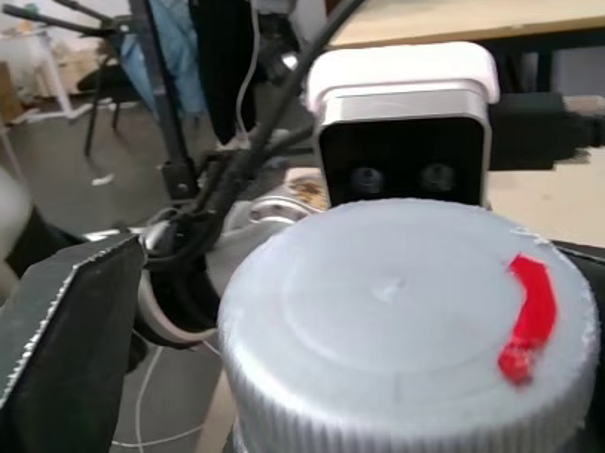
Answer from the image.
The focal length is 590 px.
Operator: Guess how far the lid near [406, 345] is from the lens. Tell me briefly.
Robot: 69mm, roughly.
Operator: For the surface at [61, 297] and the surface at [413, 208], whose distance to the camera is larger? Answer in a sentence.
Robot: The surface at [413, 208] is farther.
Operator: Please tell me the depth of the surface at [360, 346] as seen from the camera. Answer in a sentence.
Robot: Its depth is about 69mm.
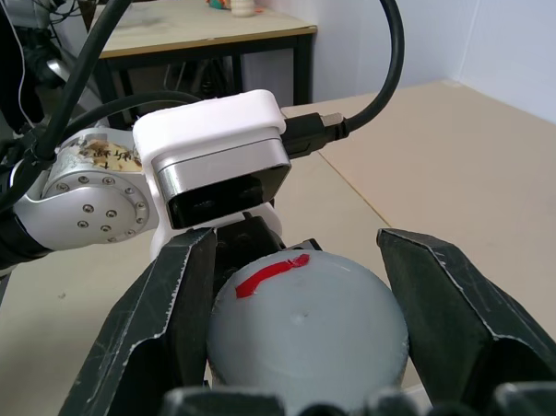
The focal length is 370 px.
Operator: Guess how far the ribbed grey lid near [306, 332] is from the lens. Tell me briefly.
Robot: 79mm, roughly.
Operator: For the surface at [113, 202] and the surface at [249, 332], whose distance to the camera is larger? Answer in a sentence.
Robot: The surface at [113, 202] is farther.
Operator: Please tell me the depth of the surface at [397, 289] as seen from the camera. Answer in a sentence.
Robot: Its depth is about 91mm.
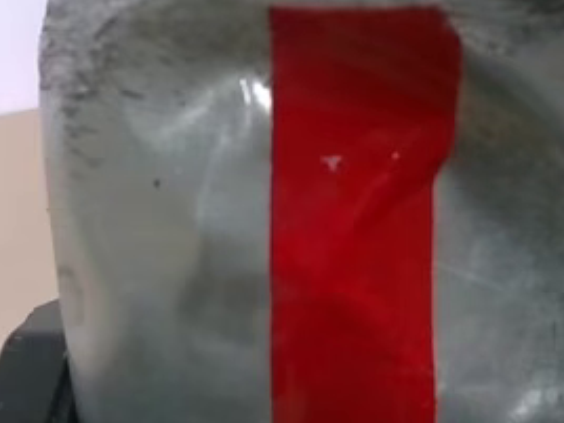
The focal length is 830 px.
Operator: Guess how far the jar near [360, 323] is from the lens. Tell me briefly.
Robot: 58mm, roughly.
Operator: Please tell me the depth of the surface at [74, 339] as seen from the camera. Answer in a sentence.
Robot: Its depth is about 65mm.
